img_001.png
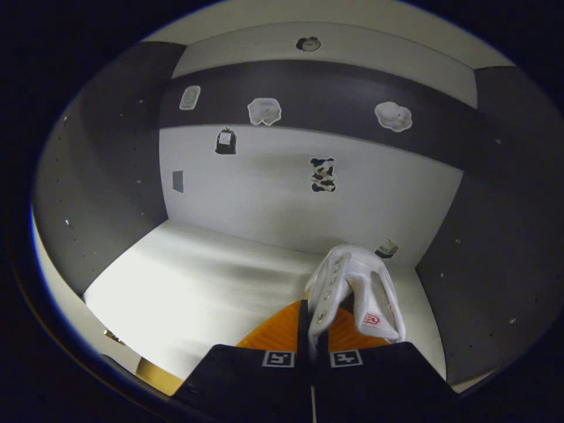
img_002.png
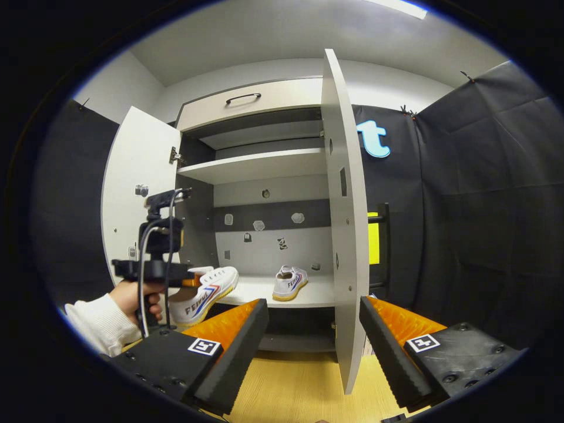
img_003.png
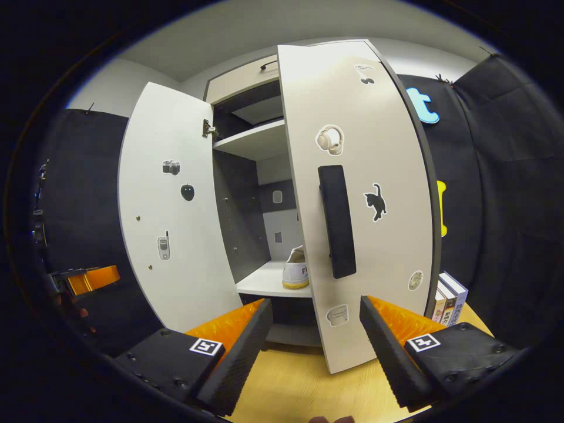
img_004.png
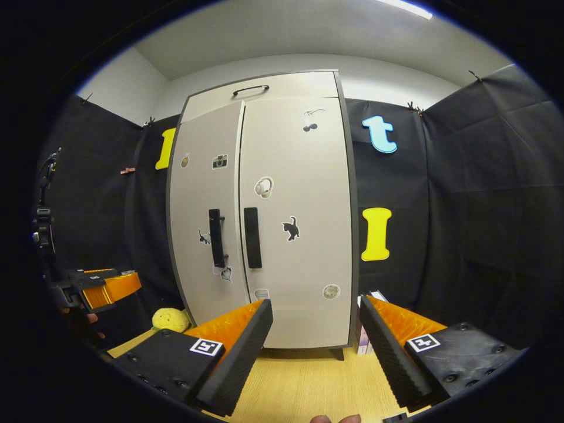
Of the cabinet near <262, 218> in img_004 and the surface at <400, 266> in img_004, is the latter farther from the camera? Yep.
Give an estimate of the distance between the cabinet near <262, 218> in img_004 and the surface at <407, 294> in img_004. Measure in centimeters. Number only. 100.7
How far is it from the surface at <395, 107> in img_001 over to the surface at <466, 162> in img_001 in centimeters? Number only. 13.8
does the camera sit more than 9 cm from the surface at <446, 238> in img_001 Yep.
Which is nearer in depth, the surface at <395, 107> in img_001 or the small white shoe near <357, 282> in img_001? small white shoe near <357, 282> in img_001
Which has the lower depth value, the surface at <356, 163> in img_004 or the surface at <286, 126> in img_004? surface at <286, 126> in img_004
